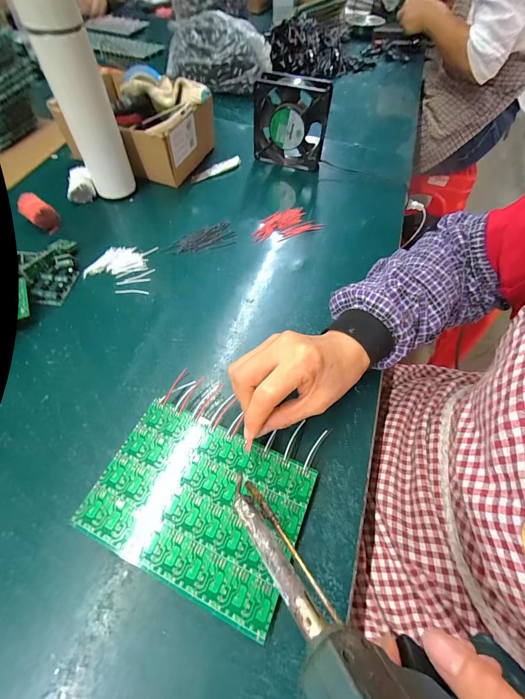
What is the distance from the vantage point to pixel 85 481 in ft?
0.863

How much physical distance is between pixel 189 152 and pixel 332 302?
1.274 ft

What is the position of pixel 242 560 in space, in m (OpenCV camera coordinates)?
(-0.015, 0.158, 0.230)

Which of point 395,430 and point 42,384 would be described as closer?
point 42,384

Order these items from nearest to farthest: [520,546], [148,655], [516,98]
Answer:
[520,546] < [148,655] < [516,98]

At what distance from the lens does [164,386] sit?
317 millimetres

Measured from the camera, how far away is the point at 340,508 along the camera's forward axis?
262mm

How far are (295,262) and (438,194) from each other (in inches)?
39.53

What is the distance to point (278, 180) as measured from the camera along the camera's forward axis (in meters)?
0.555

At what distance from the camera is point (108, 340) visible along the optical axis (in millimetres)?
344

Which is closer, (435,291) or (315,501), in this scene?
(315,501)

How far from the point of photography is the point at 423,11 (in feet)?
2.507

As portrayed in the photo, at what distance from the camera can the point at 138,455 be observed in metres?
0.266

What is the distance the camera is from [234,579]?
0.224m

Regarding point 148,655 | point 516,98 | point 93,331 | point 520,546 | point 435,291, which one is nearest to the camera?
point 520,546

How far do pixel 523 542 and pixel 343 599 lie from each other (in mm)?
130

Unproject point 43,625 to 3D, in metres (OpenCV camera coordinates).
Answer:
(-0.156, 0.196, 0.216)

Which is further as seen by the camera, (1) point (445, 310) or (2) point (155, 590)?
(1) point (445, 310)

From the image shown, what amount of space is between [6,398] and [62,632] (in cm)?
21.3

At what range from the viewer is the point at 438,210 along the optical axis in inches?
45.62

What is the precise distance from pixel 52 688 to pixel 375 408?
318mm

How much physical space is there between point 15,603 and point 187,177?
578 mm

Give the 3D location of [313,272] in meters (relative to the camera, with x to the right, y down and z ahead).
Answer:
(0.070, -0.107, 0.407)
